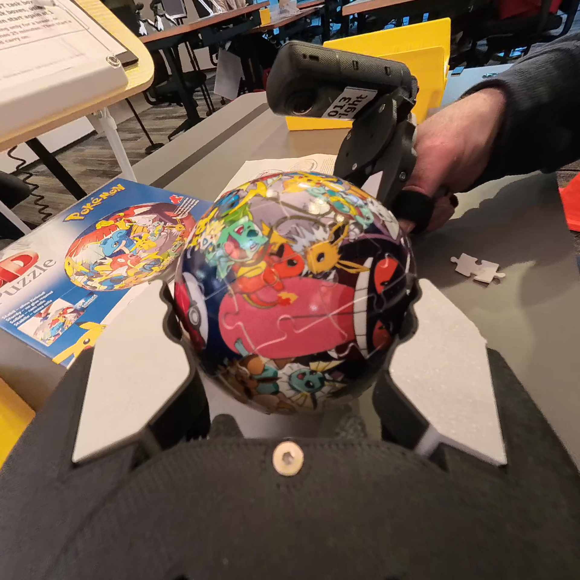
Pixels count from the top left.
I'd like the distance from the camera to the surface at (536, 410). Give it in centimeters. Roughly is fine. Digits only.
Answer:
6
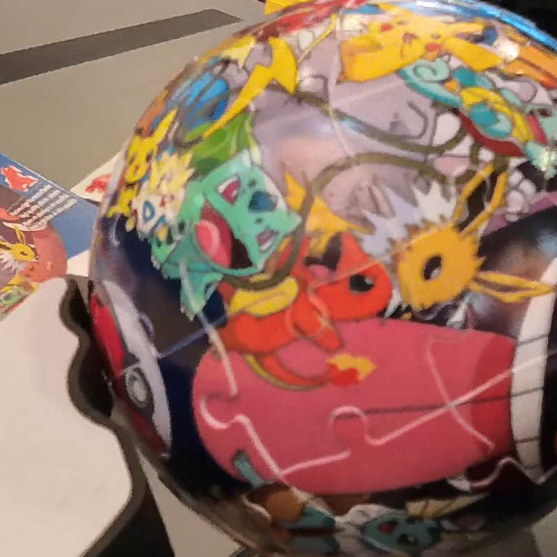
I'd like the distance from the camera to the surface at (287, 171). Give it in centimeters. Roughly is fine. Digits only.
Answer:
9
